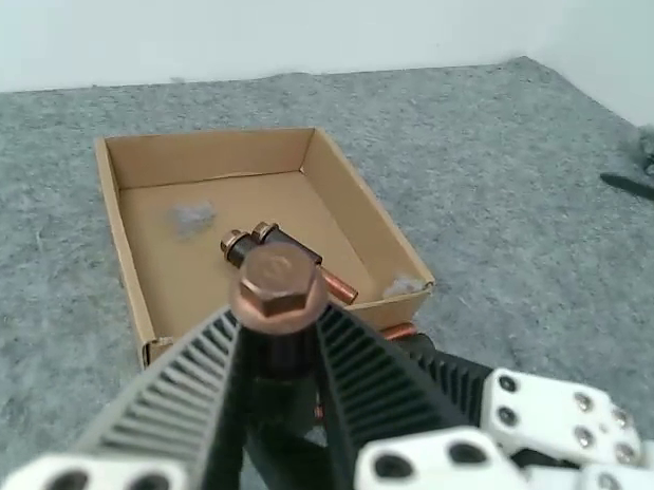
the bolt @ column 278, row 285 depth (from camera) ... 0.095 metres
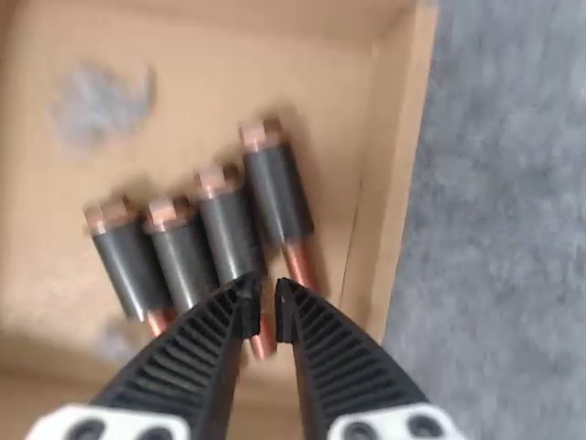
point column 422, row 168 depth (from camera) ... 0.163 metres
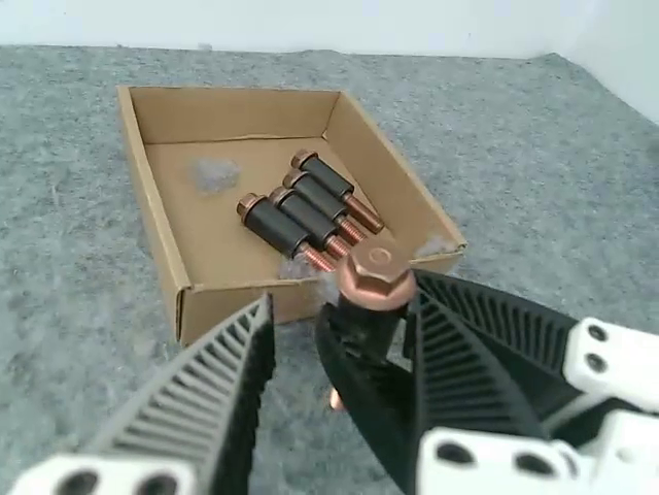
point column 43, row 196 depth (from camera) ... 0.247 metres
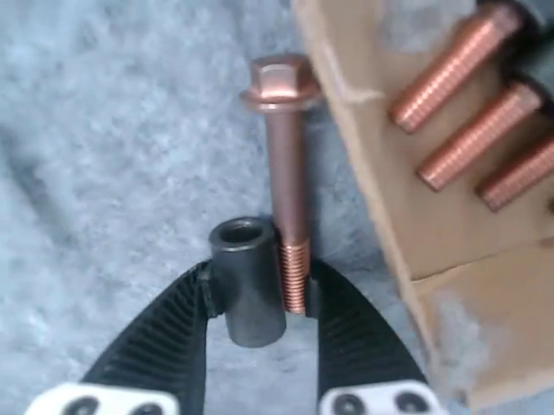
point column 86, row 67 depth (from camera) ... 0.097 metres
